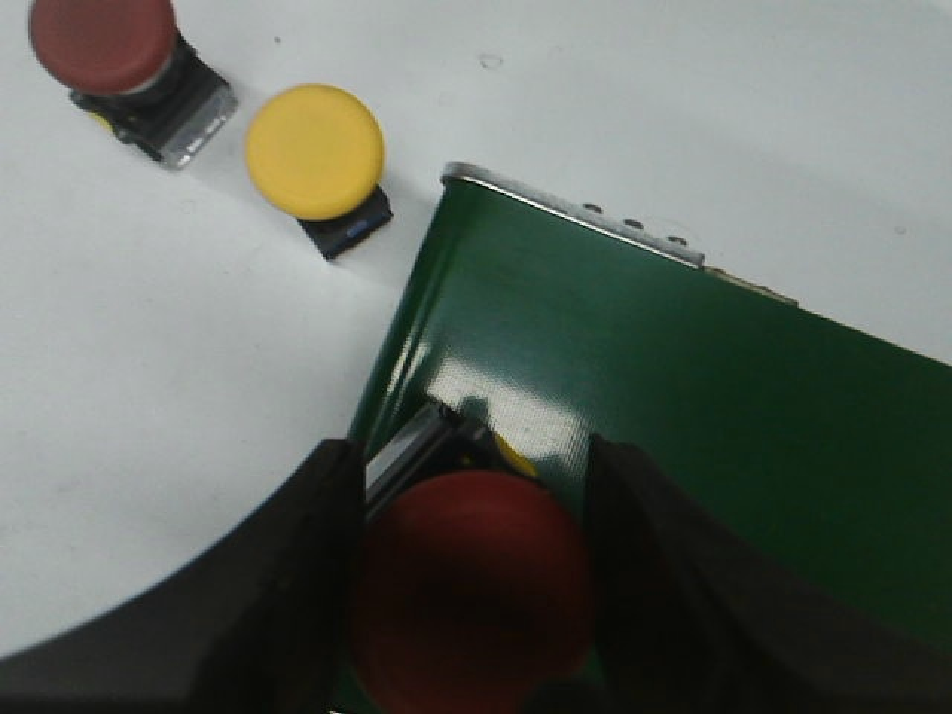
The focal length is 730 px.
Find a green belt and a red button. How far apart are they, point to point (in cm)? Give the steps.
Green belt: pixel (714, 417), depth ≈ 21.4 cm
Red button: pixel (472, 595), depth ≈ 10.7 cm
Gap in the image plane ≈ 7.1 cm
Depth gap = 21.4 − 10.7 = 10.7 cm
Total distance = √(gap in the image plane² + depth gap²) = √(7.1² + 10.7²) = 12.8 cm
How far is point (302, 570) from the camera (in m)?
0.088
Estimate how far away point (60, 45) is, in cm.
19.7
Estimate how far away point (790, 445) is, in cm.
21.6
